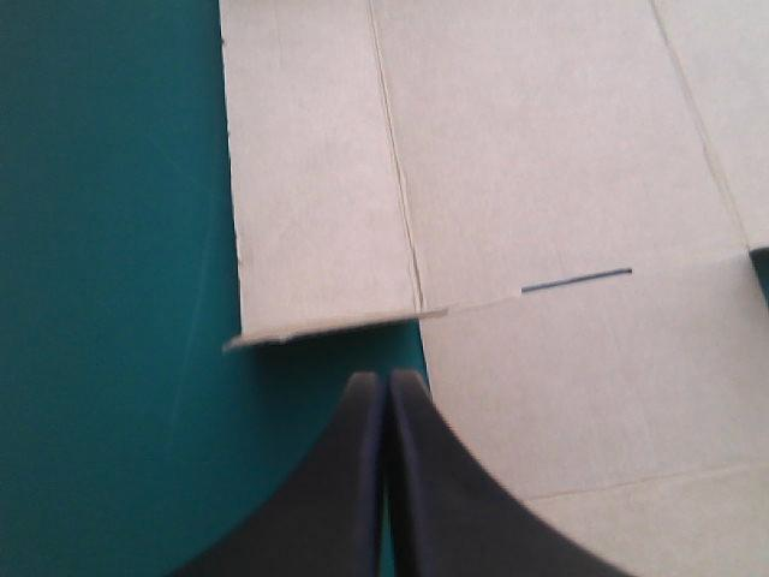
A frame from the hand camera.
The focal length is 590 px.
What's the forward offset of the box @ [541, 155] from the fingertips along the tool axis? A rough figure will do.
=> 25 centimeters
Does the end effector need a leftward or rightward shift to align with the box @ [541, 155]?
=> right
